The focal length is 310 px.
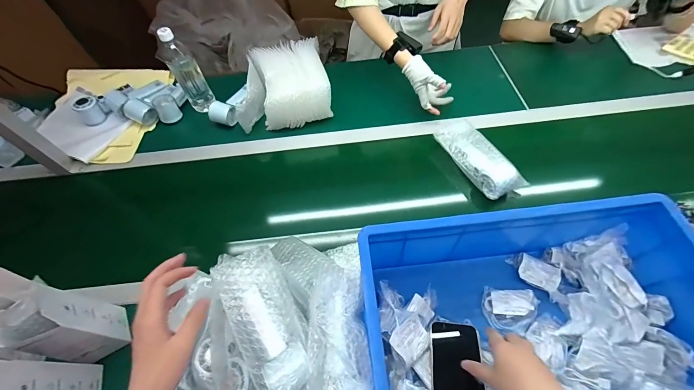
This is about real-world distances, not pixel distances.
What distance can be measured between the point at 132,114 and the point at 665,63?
146.1 centimetres

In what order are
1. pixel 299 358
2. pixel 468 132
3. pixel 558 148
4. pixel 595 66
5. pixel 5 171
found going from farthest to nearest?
pixel 558 148 > pixel 595 66 > pixel 5 171 > pixel 468 132 > pixel 299 358

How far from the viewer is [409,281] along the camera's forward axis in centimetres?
57.4

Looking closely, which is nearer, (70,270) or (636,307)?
(636,307)

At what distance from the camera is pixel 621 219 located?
0.505m

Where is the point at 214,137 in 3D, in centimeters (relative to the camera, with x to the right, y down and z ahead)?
(-37.5, -16.1, 86.7)

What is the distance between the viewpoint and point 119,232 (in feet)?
3.379

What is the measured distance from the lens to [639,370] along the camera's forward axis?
1.498 ft

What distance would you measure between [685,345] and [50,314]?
34.29 inches

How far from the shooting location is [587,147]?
1.013 m

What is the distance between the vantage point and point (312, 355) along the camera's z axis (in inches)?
14.90

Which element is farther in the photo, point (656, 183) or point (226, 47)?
point (226, 47)

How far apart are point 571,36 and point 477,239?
0.725 m

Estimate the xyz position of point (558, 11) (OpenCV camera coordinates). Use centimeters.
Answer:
(67.3, -58.5, 97.8)

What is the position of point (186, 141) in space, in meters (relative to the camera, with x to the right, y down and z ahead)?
(-0.450, -0.149, 0.863)

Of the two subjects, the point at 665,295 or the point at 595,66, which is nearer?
the point at 665,295

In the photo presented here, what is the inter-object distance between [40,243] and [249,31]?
126.8 cm

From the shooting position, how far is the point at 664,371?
0.452 metres

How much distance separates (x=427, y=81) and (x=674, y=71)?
69.2 cm

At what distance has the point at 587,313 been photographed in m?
0.499

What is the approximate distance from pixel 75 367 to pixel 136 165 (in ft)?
1.590

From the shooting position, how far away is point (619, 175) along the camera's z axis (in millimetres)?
1049

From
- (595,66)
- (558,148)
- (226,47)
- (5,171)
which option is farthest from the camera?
(226,47)
